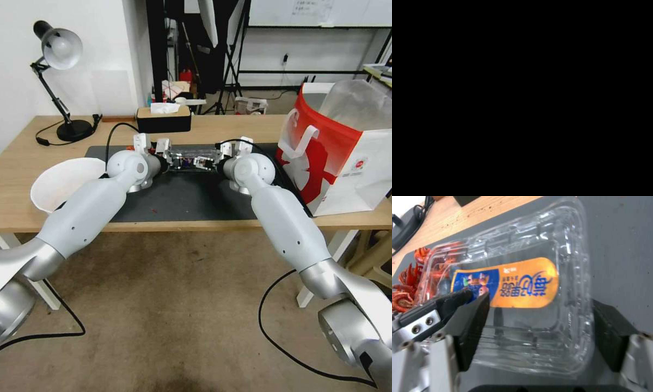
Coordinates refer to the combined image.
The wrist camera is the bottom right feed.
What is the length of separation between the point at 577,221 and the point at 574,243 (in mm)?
30

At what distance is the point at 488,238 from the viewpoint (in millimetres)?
245

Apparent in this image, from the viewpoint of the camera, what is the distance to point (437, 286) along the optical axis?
228 mm

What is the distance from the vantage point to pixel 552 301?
0.469 feet

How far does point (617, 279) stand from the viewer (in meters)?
0.13

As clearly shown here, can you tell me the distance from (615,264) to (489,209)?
0.882 feet

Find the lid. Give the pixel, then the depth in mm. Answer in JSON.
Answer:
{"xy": [522, 285], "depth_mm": 154}

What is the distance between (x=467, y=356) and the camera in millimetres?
86

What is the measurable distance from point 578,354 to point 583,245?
0.313 feet

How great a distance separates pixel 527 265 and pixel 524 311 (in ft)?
0.14

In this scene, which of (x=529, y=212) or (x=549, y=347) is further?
(x=529, y=212)

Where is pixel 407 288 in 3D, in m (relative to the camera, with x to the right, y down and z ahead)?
(-0.238, -0.013, 0.269)

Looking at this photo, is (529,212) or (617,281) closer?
(617,281)

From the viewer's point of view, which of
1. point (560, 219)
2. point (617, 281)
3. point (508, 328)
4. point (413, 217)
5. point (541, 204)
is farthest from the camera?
point (413, 217)

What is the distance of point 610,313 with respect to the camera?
0.10 m

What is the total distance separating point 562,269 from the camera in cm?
15.1

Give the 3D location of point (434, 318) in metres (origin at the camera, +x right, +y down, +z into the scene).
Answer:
(-0.097, 0.018, 0.143)

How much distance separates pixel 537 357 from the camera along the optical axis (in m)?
0.13
